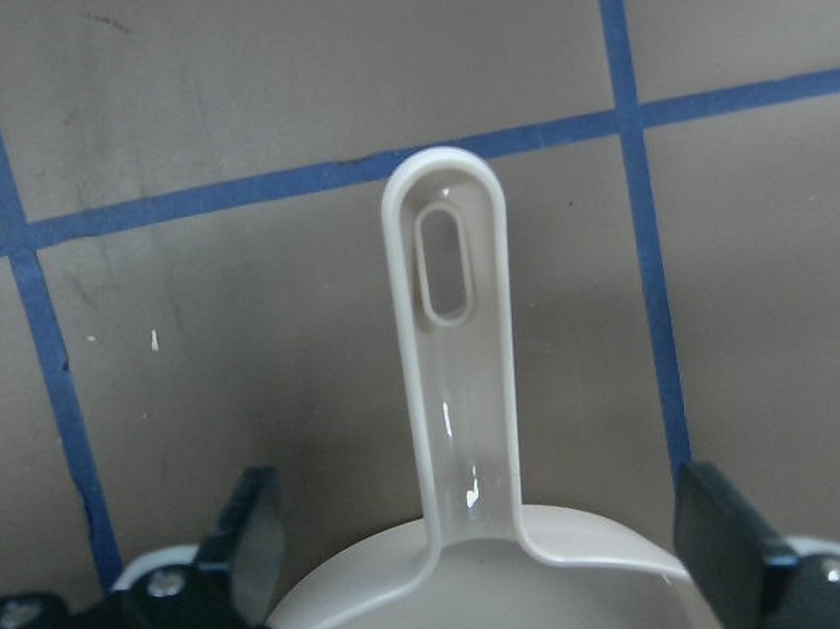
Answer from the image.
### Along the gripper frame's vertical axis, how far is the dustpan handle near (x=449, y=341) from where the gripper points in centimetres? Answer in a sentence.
Moving 2.3 centimeters up aligns it.

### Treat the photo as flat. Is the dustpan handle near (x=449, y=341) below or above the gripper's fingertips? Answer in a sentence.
In the photo, the dustpan handle near (x=449, y=341) is above the gripper's fingertips.

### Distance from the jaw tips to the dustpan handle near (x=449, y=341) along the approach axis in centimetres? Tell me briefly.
About 3.4 centimeters along the axis.

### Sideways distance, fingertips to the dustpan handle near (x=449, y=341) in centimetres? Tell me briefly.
0.7 centimeters to the left.

